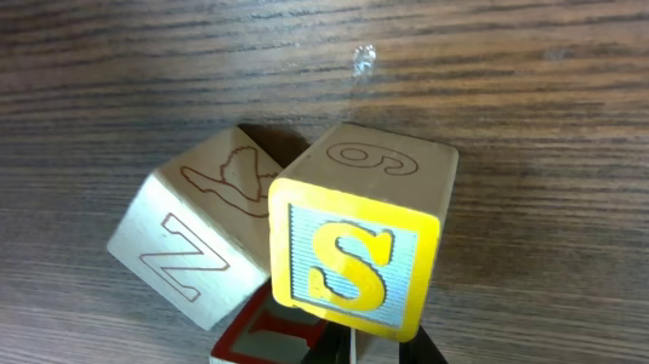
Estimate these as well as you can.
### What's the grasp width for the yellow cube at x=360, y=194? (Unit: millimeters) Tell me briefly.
29 mm, roughly.

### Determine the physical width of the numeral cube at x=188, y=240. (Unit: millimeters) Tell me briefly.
Probably around 28 mm.

